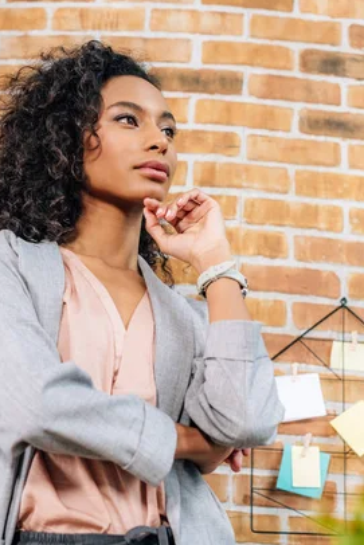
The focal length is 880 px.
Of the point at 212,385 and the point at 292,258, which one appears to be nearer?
the point at 212,385

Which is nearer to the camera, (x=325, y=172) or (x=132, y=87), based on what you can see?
(x=132, y=87)

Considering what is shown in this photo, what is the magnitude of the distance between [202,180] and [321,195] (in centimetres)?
30

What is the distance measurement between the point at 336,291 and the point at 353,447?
0.38m

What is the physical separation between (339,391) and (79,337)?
2.92ft

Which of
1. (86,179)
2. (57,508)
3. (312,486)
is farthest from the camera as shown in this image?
(312,486)

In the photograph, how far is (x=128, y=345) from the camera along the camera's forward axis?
145 centimetres

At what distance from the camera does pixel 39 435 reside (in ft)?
3.94

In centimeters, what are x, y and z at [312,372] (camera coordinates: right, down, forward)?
(31, 24, 210)

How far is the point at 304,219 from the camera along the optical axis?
2.19 m

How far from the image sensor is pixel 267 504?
200cm

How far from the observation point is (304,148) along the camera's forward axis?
87.9 inches

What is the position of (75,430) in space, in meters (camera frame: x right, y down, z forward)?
(-0.14, 0.22, 1.20)

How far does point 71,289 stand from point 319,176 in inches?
37.0

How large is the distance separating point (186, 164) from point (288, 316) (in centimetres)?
45

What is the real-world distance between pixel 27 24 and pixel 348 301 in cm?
108

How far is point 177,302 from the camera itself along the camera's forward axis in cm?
158

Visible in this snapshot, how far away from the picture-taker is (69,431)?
3.92 ft

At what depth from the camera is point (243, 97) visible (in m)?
2.24

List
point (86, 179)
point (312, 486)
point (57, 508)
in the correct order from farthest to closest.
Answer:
point (312, 486)
point (86, 179)
point (57, 508)

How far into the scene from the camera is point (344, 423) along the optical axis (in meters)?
2.06

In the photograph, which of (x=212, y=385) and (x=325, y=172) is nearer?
(x=212, y=385)

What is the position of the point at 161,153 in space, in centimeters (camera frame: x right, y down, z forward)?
(-4, -22, 162)
